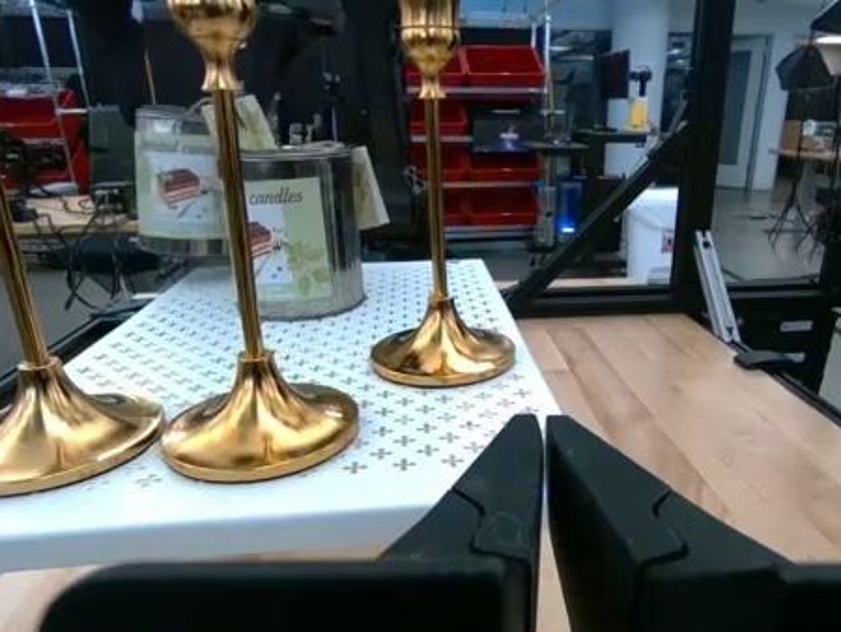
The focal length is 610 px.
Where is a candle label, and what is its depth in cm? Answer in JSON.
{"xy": [290, 255], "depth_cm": 31.2}
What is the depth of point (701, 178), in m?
0.742
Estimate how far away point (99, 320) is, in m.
0.713
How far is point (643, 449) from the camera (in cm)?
47.4
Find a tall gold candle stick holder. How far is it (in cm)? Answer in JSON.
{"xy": [270, 429], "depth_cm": 19.7}
